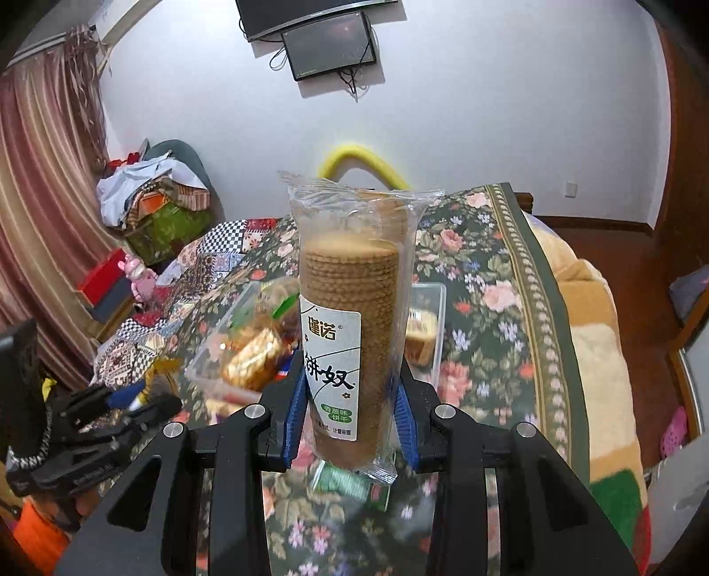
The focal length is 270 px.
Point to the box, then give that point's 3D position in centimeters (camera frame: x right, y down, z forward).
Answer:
(427, 292), at (8.6, -0.2, 28.1)

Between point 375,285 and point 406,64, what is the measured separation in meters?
1.366

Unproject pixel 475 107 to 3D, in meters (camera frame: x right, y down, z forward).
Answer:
(0.617, -0.893, 0.979)

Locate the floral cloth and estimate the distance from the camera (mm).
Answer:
[487,310], 312 mm

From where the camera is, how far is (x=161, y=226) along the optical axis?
4.100ft

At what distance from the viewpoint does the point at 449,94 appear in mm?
968

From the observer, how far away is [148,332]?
71.8cm

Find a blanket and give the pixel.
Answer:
[589,336]

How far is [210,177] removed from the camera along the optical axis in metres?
1.478

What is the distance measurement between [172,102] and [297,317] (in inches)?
70.30

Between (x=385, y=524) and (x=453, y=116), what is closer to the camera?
(x=385, y=524)

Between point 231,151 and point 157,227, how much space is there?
1.989ft

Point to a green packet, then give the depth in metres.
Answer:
(349, 483), 0.186 metres

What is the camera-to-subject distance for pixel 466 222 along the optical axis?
47.3 centimetres

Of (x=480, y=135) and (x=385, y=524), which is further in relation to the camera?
(x=480, y=135)

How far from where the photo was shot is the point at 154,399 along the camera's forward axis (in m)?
0.150

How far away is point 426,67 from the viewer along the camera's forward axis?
89.7 cm

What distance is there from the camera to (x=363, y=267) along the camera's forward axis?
2.88 inches

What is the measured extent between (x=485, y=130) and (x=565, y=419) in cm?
136.1

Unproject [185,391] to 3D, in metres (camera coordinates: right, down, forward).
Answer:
(-0.241, 0.147, 0.342)

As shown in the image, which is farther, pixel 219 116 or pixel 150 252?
pixel 150 252
